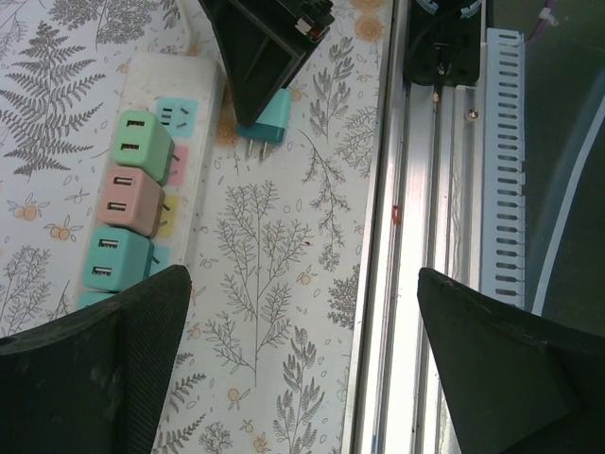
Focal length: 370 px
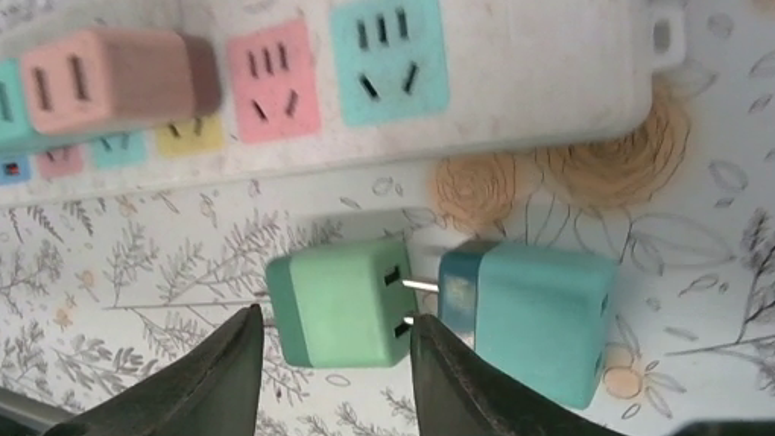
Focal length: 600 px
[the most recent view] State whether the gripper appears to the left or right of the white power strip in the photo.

Left

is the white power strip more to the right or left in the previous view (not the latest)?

Left

